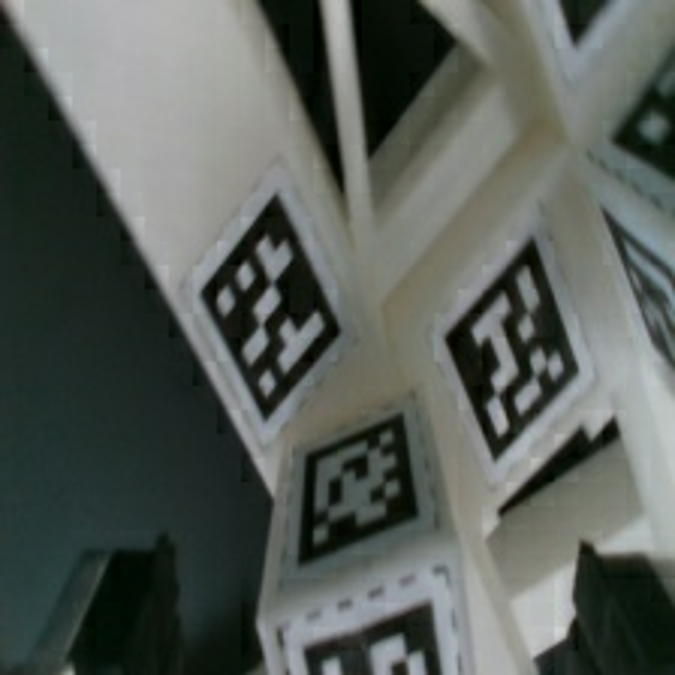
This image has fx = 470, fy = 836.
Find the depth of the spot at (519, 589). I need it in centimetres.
Approx. 19.8 centimetres.
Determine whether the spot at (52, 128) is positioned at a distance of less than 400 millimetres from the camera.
Yes.
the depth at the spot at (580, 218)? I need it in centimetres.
Approx. 8.6 centimetres.
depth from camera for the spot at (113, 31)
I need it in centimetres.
Approx. 7.9 centimetres.
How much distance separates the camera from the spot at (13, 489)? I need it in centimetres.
Approx. 22.4 centimetres.
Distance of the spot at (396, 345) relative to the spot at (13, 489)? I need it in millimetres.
Approx. 216 millimetres.
